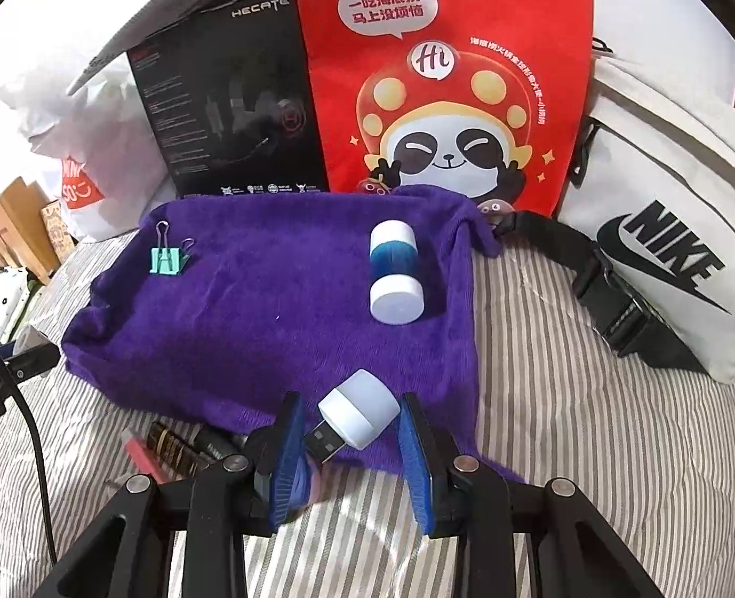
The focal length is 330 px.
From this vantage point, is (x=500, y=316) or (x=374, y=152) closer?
(x=500, y=316)

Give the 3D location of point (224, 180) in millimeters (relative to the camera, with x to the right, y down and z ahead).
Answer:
(-163, -140, 338)

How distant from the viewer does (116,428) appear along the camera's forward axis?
0.614 feet

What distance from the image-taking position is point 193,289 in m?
0.269

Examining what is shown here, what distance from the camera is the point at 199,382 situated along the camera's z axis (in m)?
0.208

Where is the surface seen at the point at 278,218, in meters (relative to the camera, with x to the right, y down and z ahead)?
(-0.085, -0.078, 0.300)

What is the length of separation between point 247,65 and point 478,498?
0.339 m

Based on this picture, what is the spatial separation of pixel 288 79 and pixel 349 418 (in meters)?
0.282

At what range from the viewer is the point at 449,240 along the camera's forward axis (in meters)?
0.252

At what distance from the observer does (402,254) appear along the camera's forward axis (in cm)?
22.5

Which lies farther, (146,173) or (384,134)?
(146,173)

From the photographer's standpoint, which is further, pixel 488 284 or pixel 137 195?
pixel 137 195

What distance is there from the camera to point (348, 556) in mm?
136

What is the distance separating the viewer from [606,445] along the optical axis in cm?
15.9

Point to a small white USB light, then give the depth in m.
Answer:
(353, 422), 0.103 m

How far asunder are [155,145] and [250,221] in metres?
0.185

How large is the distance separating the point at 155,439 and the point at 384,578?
0.552 feet

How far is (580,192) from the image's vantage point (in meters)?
0.242
